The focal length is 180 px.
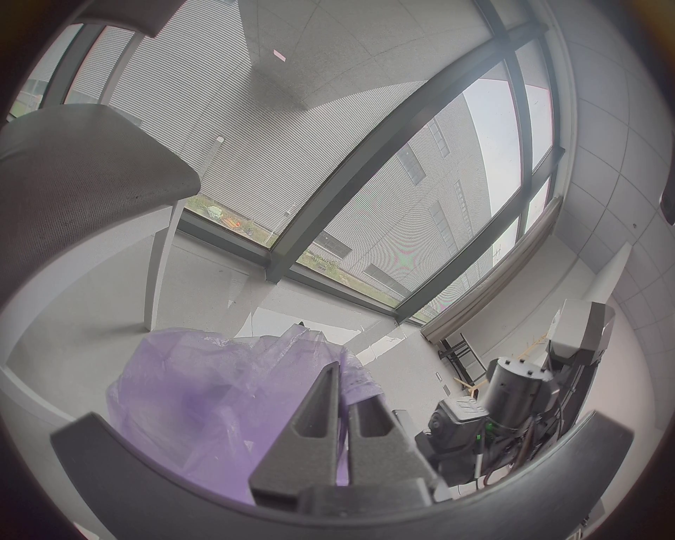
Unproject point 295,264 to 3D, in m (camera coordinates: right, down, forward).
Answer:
(-0.237, -0.031, 1.001)

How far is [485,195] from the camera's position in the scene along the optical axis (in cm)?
111.9

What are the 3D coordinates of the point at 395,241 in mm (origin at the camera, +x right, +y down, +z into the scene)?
(365, -186, 1131)

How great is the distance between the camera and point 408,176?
2.788 ft

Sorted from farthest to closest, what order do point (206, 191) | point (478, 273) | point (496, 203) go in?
point (478, 273), point (496, 203), point (206, 191)

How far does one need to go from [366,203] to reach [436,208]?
51.7 centimetres

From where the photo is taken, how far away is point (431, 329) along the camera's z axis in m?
2.18

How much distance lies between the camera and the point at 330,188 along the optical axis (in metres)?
0.69

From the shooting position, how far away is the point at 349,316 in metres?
1.17

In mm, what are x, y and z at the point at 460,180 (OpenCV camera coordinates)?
(780, -573, 959)

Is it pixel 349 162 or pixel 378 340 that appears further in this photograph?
pixel 378 340

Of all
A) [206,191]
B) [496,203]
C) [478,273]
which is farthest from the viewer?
[478,273]

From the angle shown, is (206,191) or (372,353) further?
(372,353)

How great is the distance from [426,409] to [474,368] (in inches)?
86.95

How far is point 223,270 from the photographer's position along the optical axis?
2.137 ft

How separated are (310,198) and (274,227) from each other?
0.719 ft

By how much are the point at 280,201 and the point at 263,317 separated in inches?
19.40

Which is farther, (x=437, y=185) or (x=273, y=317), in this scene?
(x=437, y=185)

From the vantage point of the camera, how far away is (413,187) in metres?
0.90

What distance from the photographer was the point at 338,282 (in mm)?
1214

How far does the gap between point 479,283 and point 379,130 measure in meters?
2.24

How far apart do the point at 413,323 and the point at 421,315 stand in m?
0.16

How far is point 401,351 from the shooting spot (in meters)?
1.38
